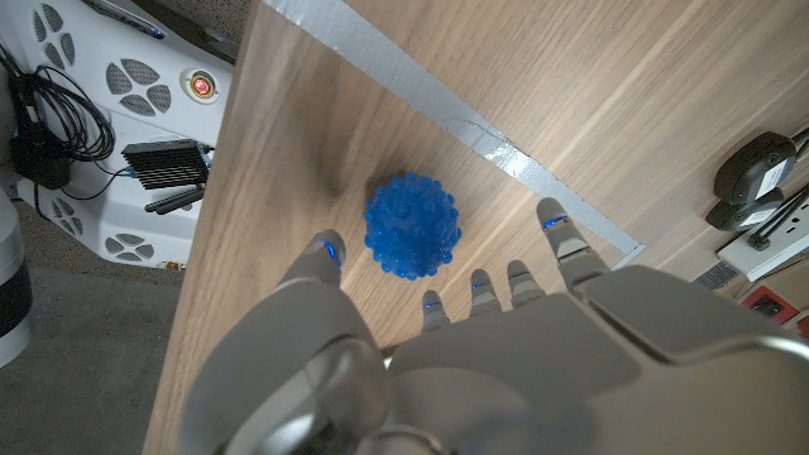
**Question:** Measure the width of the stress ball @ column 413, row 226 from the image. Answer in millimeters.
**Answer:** 56 mm.

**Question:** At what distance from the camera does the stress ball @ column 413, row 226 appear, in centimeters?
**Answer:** 15.7 cm.

